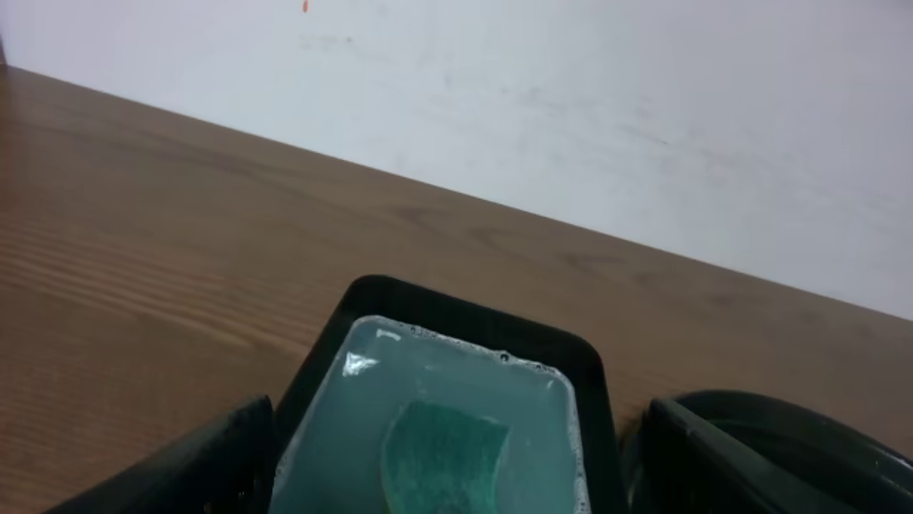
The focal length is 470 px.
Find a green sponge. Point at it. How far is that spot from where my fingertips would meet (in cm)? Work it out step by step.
Where the fingertips would meet: pixel (455, 422), depth ≈ 9.5 cm
Green sponge: pixel (442, 443), depth ≈ 25.2 cm
Forward = object depth - fingertip depth = 25.2 - 9.5 = 15.7 cm
Right of the fingertips ≈ -0.8 cm
Down from the fingertips ≈ 6.7 cm
Total distance = √(forward² + right² + down²) = √(15.7² + (-0.8)² + 6.7²) = 17.1 cm
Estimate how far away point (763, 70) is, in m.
0.535
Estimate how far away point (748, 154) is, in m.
0.581
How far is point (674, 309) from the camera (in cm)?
52.3
